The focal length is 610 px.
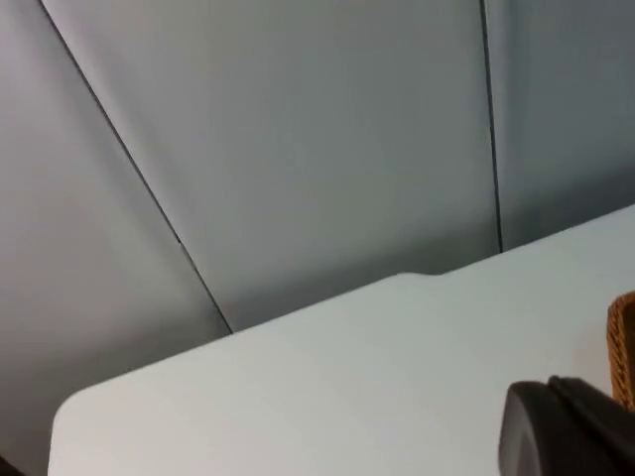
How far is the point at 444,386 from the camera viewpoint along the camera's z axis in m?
0.664

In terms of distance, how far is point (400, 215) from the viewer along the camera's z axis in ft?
2.551

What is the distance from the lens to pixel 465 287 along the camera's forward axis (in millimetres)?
756

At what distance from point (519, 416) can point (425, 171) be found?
2.137ft

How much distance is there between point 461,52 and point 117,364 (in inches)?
23.28

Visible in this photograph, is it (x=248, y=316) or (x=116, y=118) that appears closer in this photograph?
(x=116, y=118)

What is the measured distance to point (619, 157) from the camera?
0.802 meters

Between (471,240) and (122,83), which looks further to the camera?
(471,240)

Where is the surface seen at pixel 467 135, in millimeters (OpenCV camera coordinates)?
(174, -135, 725)

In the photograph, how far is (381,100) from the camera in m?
0.668

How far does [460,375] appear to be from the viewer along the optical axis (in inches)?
26.29

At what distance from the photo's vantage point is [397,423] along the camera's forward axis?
646 mm

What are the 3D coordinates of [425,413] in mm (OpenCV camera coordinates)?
(110, 174, 646)

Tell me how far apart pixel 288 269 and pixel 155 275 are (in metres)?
0.166

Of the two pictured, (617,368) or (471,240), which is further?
(471,240)

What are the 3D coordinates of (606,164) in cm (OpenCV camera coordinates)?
(37.3, -11.1, 80.4)

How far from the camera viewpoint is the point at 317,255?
2.580ft

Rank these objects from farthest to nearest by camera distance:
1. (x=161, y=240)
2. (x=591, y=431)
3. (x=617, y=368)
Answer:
(x=161, y=240)
(x=617, y=368)
(x=591, y=431)

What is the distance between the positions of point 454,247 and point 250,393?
33.7 cm

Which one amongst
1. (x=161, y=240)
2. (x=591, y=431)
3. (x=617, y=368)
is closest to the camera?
(x=591, y=431)

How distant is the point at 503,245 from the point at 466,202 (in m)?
0.108

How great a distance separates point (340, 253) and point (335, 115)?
0.651ft

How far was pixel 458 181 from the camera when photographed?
0.765 m
